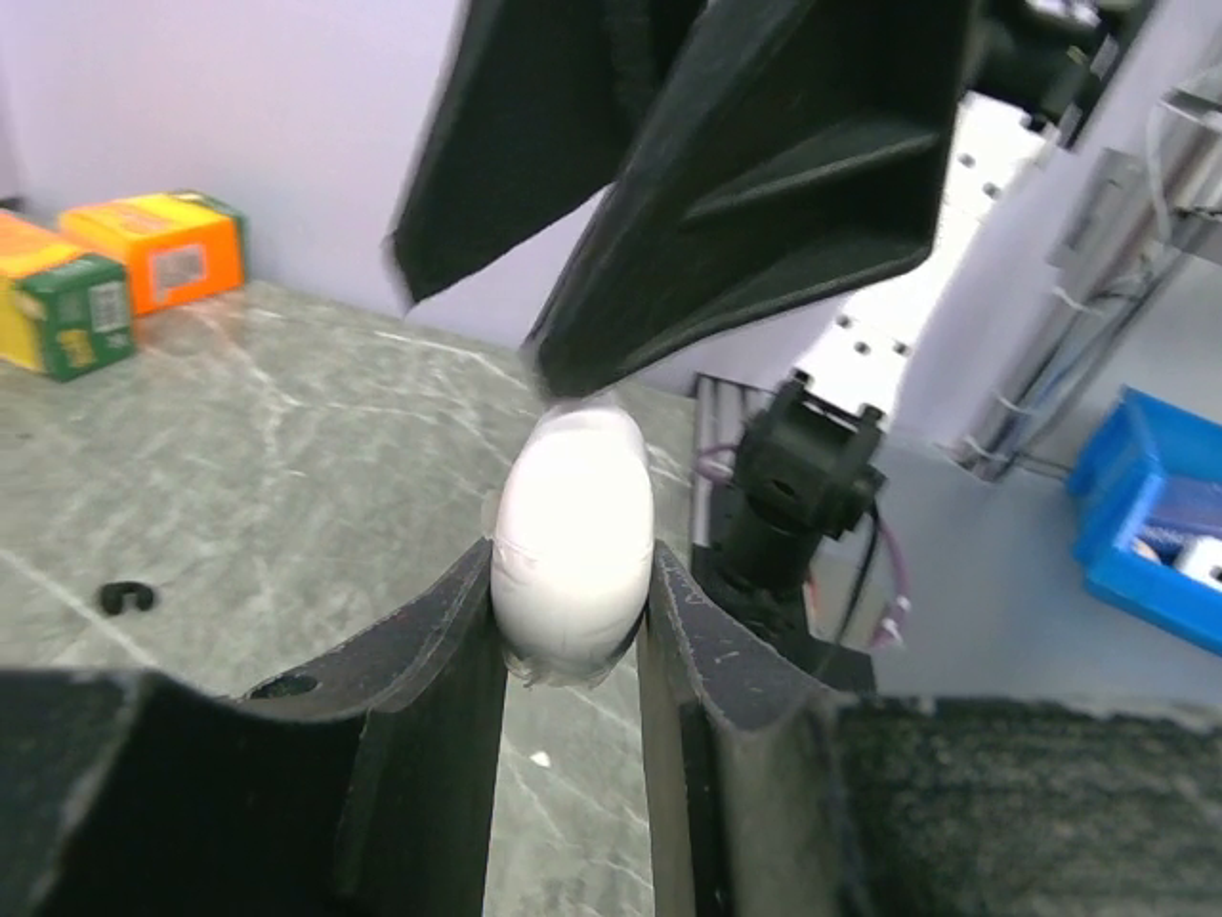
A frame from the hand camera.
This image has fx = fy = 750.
How much jaw opening does the white case require? [mm]
~24mm
How long is the white case please? [mm]
~46mm
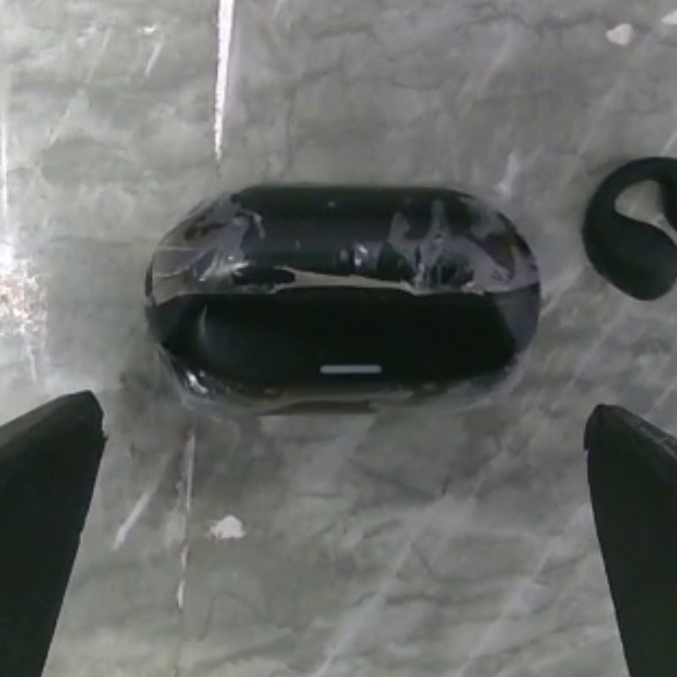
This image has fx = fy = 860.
How much jaw opening does the black pill-shaped charging case require? [mm]
~36mm
How long is the black pill-shaped charging case please? [mm]
~65mm
